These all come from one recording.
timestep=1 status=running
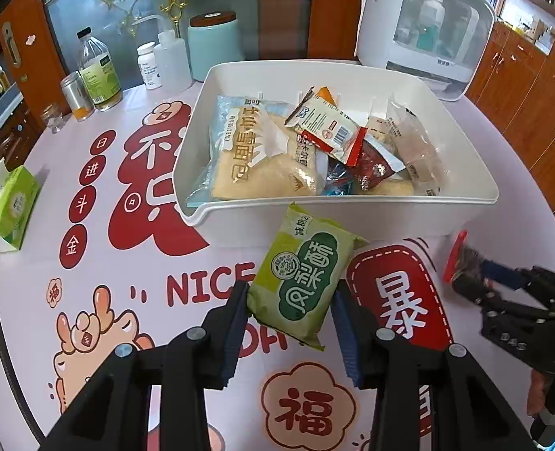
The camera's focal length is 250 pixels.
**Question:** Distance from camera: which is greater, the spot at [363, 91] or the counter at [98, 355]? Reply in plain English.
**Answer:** As for the spot at [363, 91] and the counter at [98, 355], the farther away is the spot at [363, 91].

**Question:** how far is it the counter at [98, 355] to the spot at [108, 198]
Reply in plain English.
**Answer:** The Euclidean distance from the counter at [98, 355] to the spot at [108, 198] measures 19.8 cm.

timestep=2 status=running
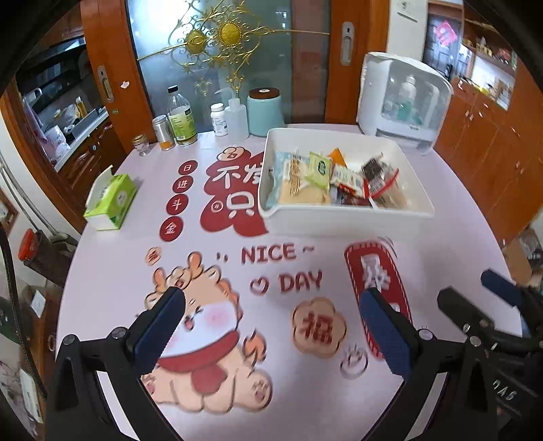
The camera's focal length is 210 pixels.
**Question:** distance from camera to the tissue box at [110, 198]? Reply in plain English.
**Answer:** The picture puts the tissue box at [110, 198] at a depth of 36.1 cm.

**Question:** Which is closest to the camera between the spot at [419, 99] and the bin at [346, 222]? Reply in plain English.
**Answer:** From the camera's viewpoint, the closer of the spot at [419, 99] and the bin at [346, 222] is the bin at [346, 222].

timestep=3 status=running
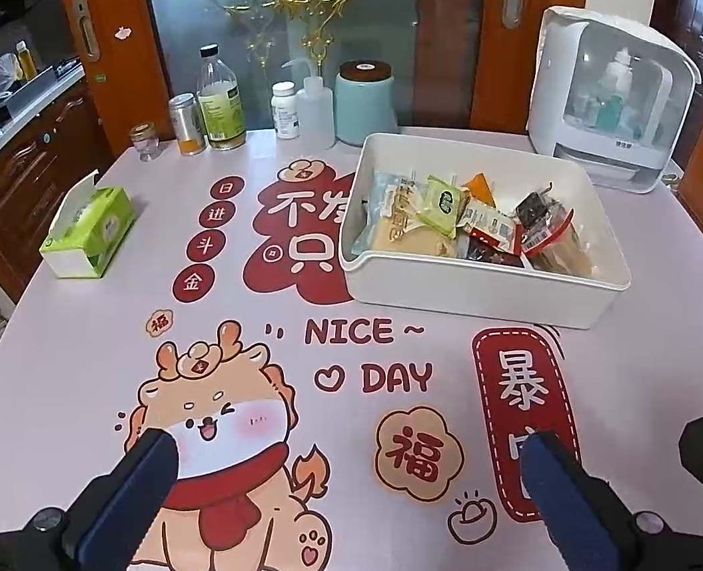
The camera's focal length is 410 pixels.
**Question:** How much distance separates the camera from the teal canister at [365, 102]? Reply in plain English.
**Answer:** In camera coordinates, the teal canister at [365, 102] has a depth of 61.5 cm.

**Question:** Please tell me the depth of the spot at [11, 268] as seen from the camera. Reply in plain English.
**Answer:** From where the picture was taken, the spot at [11, 268] is about 102.8 cm away.

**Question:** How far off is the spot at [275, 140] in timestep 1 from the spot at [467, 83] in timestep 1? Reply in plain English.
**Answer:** Taking depth into account, the spot at [467, 83] in timestep 1 and the spot at [275, 140] in timestep 1 are 50.3 cm apart.

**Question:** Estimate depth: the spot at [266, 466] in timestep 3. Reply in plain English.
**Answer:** Judging by eye, the spot at [266, 466] in timestep 3 is 32.9 cm from the camera.

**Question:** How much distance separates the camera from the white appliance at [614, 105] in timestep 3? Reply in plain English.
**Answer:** The z-distance from the camera to the white appliance at [614, 105] in timestep 3 is 51.6 cm.

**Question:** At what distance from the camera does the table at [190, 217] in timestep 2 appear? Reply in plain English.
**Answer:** The table at [190, 217] in timestep 2 sits 40.2 cm from the camera.

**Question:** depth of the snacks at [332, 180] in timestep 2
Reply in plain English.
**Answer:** Seen from the camera, the snacks at [332, 180] in timestep 2 lies at a depth of 34.4 cm.

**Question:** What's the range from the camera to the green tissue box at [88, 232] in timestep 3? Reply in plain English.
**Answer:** Relative to the camera, the green tissue box at [88, 232] in timestep 3 sits at a depth of 45.7 cm.

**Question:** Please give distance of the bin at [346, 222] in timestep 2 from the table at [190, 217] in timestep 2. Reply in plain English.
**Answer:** Taking depth into account, the bin at [346, 222] in timestep 2 and the table at [190, 217] in timestep 2 are 29.6 cm apart.

